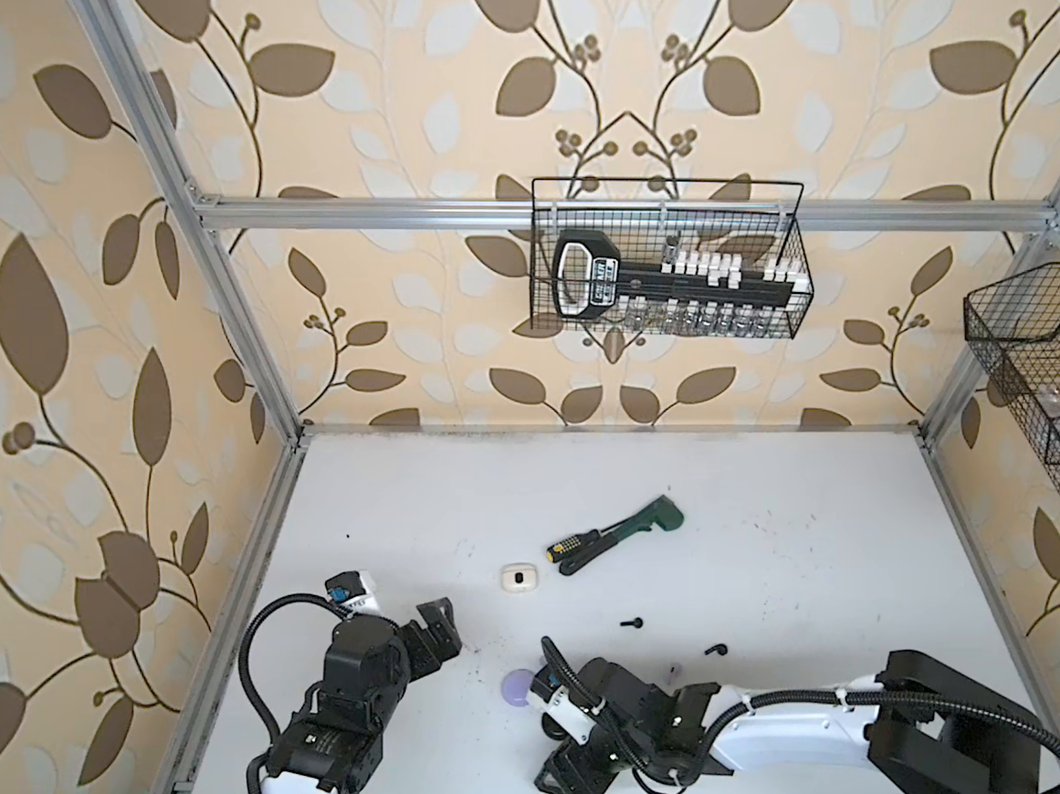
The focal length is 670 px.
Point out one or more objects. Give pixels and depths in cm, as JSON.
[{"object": "black socket set holder", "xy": [590, 275], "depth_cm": 84.8}, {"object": "green rivet gun tool", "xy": [570, 552], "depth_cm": 103.2}]
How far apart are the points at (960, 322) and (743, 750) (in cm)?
65.8
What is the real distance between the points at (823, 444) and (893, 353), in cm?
18.9
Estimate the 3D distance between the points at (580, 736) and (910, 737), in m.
0.383
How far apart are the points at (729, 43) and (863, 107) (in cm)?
19.3
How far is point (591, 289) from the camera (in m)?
0.864
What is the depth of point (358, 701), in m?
0.616
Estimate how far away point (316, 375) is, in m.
1.181
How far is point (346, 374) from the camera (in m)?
1.179
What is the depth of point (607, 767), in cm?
73.3
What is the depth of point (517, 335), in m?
1.109
